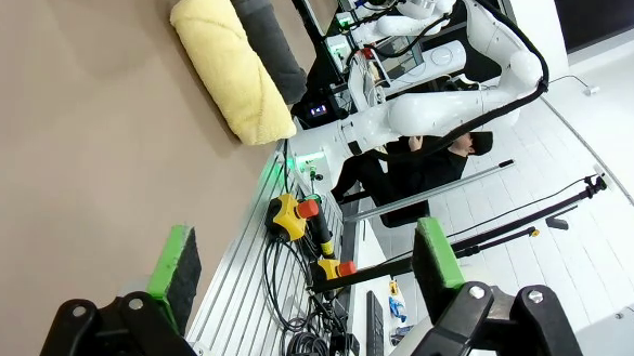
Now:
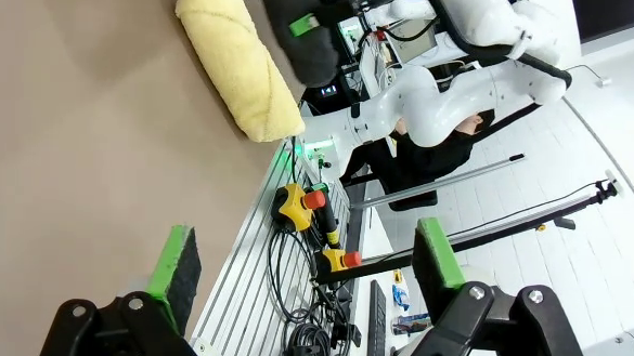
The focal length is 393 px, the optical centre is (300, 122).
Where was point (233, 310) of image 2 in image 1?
[230, 316]
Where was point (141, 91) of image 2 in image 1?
[139, 91]
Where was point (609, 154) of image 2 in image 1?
[599, 159]
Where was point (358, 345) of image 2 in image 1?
[356, 354]
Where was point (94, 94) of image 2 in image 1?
[96, 91]
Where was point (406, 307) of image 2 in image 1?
[404, 318]
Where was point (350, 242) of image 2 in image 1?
[345, 254]
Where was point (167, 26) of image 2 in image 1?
[162, 33]
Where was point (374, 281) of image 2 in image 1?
[370, 292]
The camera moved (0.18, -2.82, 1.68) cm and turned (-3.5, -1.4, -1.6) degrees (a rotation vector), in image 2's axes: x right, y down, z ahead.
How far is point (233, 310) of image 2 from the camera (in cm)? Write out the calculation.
In image 1: (230, 316)
Lens distortion: too large to triangulate
Estimated depth ~ 58.8 cm
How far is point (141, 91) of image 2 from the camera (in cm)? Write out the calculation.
In image 1: (139, 91)
Lens distortion: too large to triangulate
Estimated depth ~ 35.7 cm
